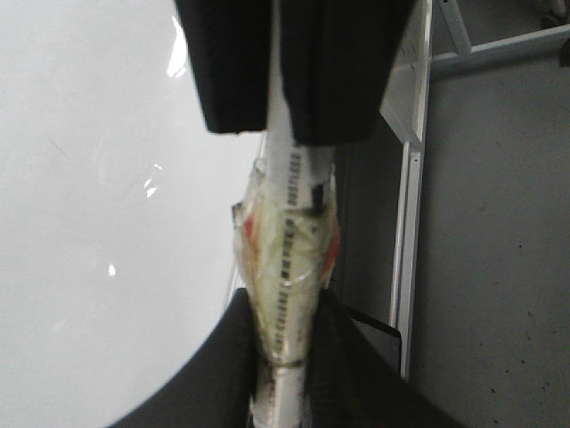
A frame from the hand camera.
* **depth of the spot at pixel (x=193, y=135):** 0.316 meters.
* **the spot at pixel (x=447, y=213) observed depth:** 1.104 meters.
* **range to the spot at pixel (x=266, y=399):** 0.104 meters.
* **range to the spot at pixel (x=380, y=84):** 0.075 meters.
